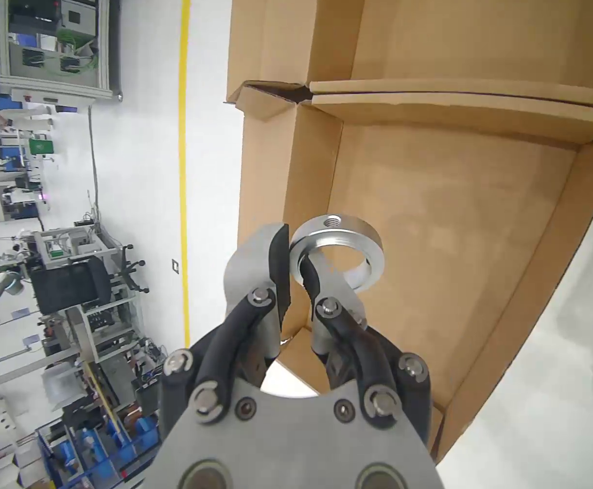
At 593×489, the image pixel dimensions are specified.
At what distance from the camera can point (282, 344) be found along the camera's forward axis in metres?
0.340

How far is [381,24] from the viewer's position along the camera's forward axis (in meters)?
0.218

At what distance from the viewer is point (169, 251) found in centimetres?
222.5

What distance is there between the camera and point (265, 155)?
38.9cm

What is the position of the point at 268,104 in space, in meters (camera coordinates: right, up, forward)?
(-0.033, 0.166, 0.273)

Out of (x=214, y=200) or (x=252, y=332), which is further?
(x=214, y=200)

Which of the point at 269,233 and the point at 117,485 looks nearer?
the point at 269,233

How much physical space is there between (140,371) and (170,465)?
449.6 centimetres

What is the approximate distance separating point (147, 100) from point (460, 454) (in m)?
2.636

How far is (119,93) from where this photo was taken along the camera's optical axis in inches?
85.39

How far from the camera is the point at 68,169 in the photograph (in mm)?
3905

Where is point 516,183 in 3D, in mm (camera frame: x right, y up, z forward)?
(181, 50, 182)

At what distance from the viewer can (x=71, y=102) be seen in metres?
2.135

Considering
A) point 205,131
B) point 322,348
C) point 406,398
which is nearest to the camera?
point 406,398

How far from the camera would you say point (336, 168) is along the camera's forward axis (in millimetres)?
278

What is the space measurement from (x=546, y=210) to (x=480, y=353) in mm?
147

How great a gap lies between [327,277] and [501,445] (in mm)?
318
